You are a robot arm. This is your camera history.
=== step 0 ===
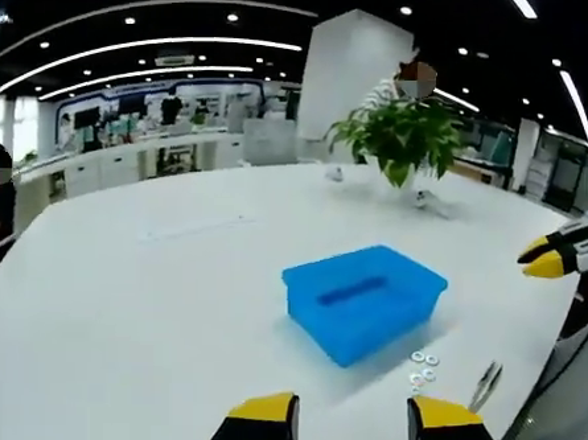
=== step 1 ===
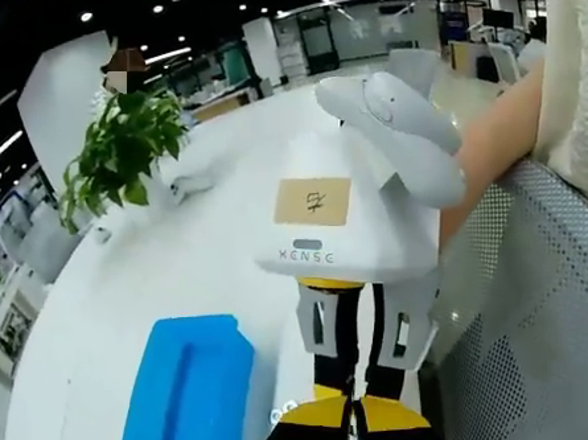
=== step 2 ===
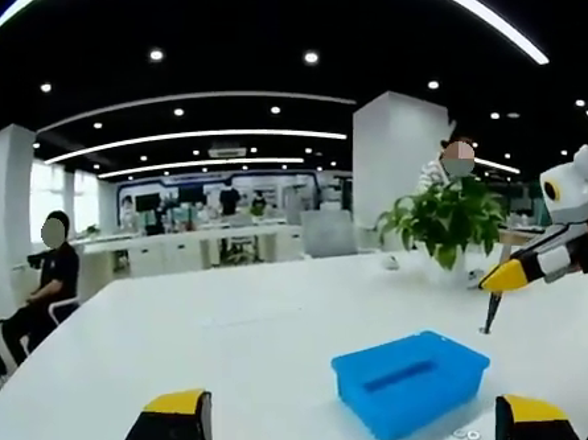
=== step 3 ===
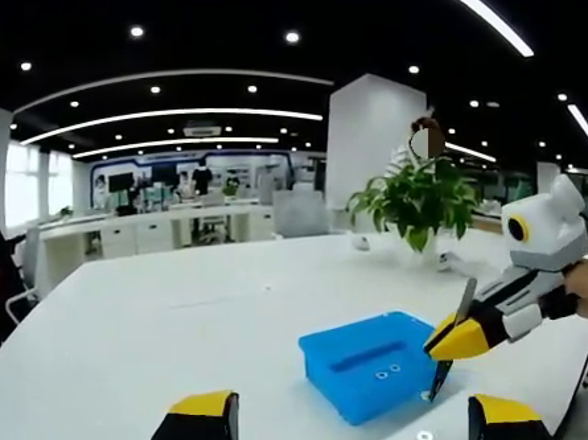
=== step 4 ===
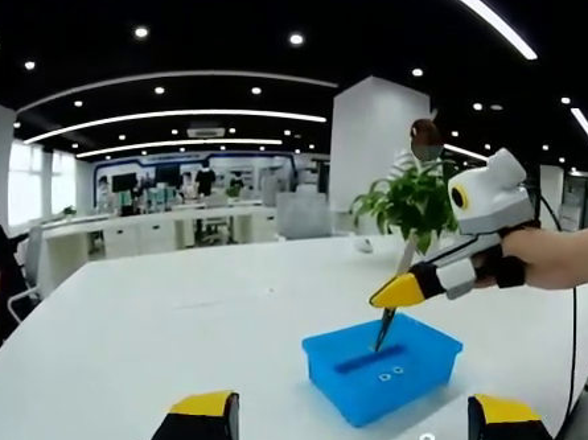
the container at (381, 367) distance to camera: 0.32 metres
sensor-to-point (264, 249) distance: 1.08 metres
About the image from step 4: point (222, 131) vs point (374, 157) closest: Point (374, 157)
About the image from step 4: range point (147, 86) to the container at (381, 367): 4.67 metres
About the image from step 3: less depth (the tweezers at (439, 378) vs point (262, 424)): The tweezers at (439, 378)
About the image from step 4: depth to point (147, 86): 3.55 metres
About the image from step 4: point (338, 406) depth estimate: 0.24 metres
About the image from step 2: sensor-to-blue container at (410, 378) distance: 0.31 metres
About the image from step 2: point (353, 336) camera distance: 0.47 metres
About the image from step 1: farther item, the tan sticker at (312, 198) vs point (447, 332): Point (447, 332)
